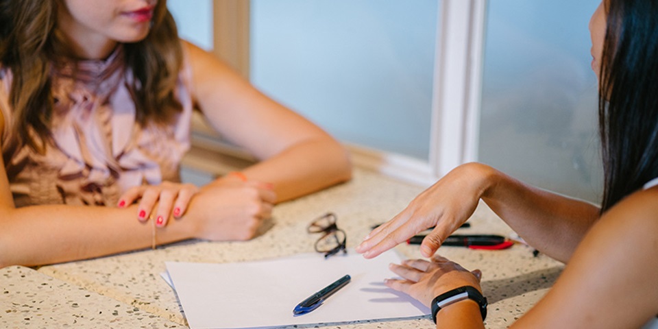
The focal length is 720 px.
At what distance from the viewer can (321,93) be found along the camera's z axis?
1974 millimetres

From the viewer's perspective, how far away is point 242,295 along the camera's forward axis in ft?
3.32

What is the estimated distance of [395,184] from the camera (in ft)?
5.28

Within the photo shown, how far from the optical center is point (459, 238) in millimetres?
1221

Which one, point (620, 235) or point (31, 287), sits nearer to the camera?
point (620, 235)

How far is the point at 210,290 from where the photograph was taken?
102 centimetres

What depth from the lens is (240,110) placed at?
1560mm

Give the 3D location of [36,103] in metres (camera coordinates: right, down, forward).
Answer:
(-0.53, -0.11, 1.31)

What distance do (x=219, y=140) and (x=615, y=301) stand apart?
1.59 m

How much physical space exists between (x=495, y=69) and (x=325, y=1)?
1.86ft

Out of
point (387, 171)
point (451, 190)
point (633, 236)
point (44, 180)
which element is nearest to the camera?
point (633, 236)

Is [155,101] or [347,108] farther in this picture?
[347,108]

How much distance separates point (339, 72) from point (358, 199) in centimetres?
50

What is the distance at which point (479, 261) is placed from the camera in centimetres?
116

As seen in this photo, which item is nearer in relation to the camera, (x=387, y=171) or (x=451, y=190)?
(x=451, y=190)

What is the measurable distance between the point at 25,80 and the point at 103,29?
165mm

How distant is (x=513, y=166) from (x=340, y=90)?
570mm

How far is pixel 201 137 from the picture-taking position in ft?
7.29

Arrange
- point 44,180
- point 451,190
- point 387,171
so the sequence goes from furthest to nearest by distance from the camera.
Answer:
point 387,171
point 44,180
point 451,190

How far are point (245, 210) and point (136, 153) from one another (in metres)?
0.33

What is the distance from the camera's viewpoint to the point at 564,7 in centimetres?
132

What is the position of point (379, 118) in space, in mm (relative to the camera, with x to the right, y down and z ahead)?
(125, -115, 1781)

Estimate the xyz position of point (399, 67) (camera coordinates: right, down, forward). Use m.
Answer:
(0.16, -0.23, 1.69)
